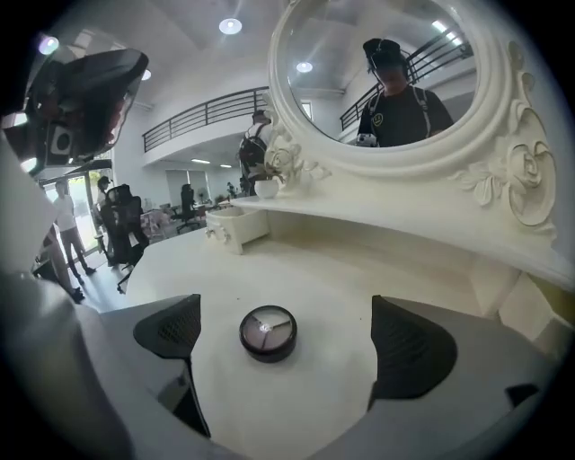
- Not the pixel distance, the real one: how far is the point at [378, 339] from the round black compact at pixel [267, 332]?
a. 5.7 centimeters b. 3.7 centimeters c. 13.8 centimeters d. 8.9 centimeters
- d
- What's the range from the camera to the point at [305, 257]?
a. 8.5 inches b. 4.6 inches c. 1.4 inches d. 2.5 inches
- a
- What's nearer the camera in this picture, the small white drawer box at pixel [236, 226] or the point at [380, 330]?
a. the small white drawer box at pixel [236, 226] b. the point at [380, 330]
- b
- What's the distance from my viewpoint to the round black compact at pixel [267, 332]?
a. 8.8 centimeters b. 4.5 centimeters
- a
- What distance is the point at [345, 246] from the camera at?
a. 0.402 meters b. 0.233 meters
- b
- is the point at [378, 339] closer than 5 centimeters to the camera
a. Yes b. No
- b
